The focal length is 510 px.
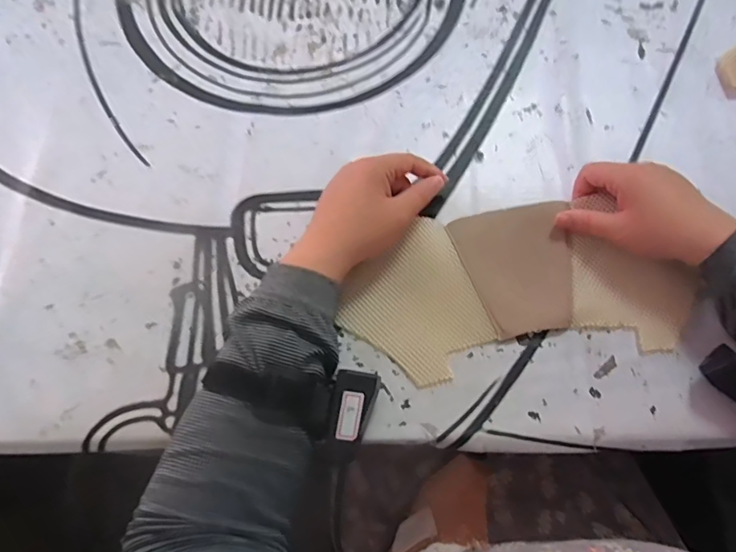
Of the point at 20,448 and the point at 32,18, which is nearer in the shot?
the point at 20,448

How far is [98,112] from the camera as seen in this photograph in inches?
22.32

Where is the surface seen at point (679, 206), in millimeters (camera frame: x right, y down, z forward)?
(248, -55, 372)

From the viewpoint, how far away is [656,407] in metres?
0.377

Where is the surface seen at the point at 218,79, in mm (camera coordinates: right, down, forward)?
(-148, -201, 561)

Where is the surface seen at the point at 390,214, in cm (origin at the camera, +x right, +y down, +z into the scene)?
(2.1, -5.0, 42.2)

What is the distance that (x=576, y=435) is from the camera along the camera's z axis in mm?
379

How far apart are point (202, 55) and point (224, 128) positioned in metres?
0.101

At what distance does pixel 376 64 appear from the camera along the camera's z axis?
54.5 cm

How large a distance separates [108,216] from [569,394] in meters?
0.447

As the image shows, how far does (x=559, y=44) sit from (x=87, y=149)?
1.612 ft

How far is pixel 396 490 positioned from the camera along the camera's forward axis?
571mm

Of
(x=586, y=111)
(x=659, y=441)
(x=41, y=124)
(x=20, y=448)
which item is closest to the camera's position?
(x=659, y=441)

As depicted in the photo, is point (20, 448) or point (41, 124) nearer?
point (20, 448)

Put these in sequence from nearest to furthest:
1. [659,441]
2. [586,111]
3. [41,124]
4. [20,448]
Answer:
[659,441] → [20,448] → [586,111] → [41,124]

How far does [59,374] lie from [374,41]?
435 mm

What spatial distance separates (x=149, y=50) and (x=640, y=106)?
1.695ft

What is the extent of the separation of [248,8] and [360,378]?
1.446ft

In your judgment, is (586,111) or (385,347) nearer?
(385,347)

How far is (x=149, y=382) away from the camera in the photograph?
44.8cm

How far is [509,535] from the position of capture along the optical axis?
0.467 m

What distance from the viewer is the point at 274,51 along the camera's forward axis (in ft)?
1.864

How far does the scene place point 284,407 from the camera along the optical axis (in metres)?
0.362
